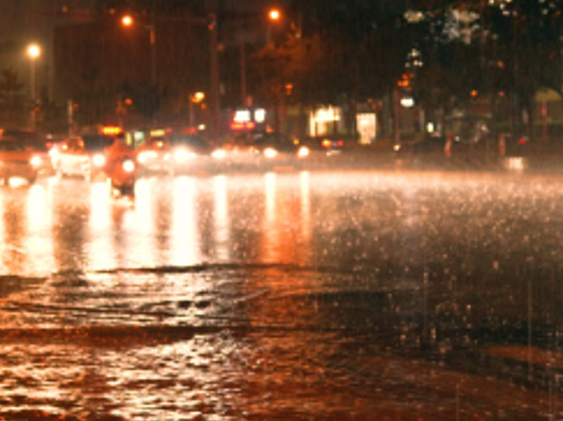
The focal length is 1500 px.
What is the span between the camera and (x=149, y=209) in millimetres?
31271

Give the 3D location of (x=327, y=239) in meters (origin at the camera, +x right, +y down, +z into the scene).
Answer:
(0.69, 0.44, 22.74)

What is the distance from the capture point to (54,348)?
11611 millimetres

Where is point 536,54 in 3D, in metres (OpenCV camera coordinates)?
(11.85, -7.30, 70.78)

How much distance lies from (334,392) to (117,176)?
24.6 meters

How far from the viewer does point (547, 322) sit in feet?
42.6

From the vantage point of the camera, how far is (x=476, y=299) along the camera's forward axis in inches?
582

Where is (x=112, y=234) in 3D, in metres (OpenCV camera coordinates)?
(-2.69, 0.39, 23.80)

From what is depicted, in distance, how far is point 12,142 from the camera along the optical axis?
1899 inches

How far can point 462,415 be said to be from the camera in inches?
351

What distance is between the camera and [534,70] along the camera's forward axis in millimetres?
71799

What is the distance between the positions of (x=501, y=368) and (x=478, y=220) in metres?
16.2

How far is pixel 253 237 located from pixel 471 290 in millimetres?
7873

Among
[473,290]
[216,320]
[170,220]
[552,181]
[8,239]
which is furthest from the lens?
[552,181]

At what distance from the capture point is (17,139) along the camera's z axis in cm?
4871

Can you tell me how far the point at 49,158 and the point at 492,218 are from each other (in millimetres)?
29306

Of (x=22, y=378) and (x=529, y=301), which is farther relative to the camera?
(x=529, y=301)

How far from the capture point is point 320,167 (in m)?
63.4

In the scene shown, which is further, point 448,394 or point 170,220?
point 170,220

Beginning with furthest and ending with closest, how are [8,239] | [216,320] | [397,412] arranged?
[8,239] > [216,320] > [397,412]

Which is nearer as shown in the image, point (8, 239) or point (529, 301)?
point (529, 301)

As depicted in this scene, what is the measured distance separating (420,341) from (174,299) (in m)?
3.55

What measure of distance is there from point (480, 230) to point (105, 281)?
30.4ft
